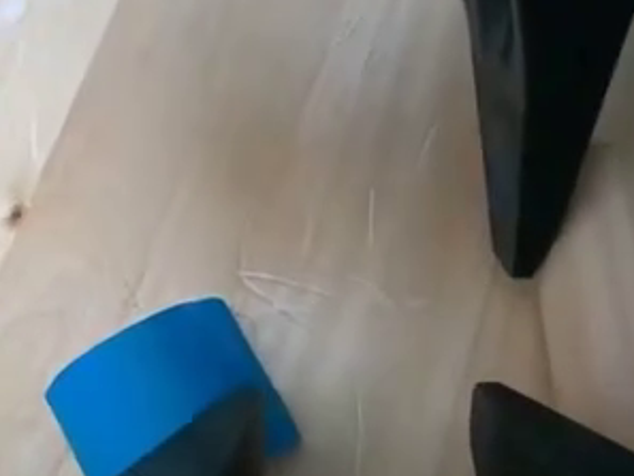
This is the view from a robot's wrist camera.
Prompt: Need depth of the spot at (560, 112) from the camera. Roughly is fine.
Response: I'd say 0.10 m.

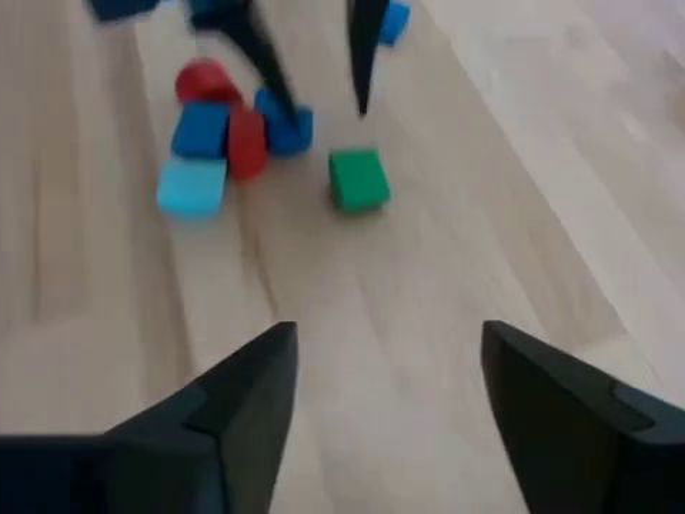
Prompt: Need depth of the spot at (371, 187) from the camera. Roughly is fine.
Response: I'd say 0.27 m.

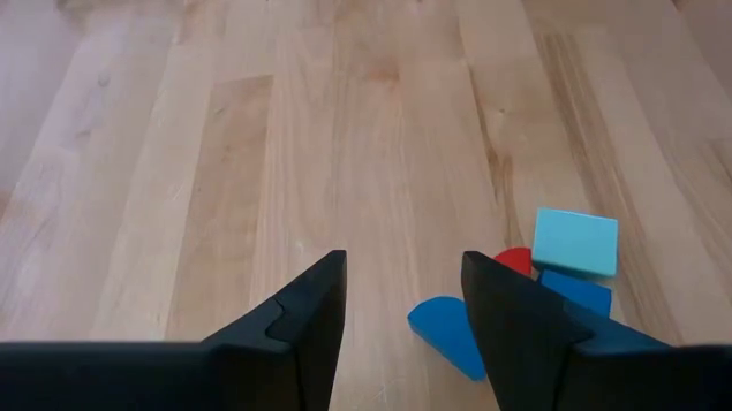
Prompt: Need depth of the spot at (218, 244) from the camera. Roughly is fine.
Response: I'd say 0.22 m.

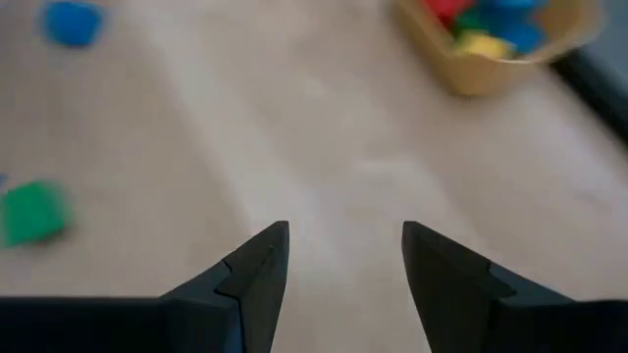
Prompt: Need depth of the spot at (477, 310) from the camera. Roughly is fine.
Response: I'd say 0.06 m.

